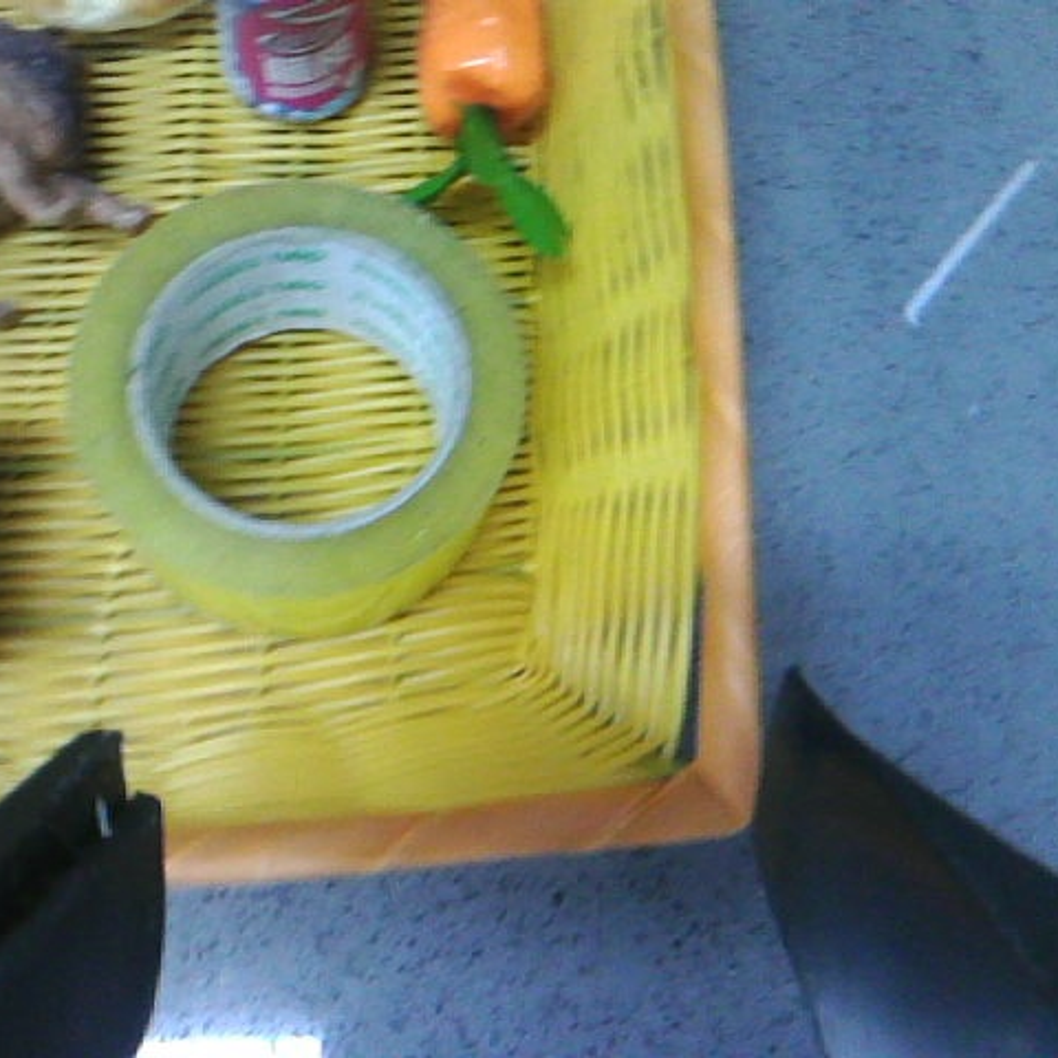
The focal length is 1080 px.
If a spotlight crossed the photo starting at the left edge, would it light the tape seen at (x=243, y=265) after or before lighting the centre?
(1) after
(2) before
2
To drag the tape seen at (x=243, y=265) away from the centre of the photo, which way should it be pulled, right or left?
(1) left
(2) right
1
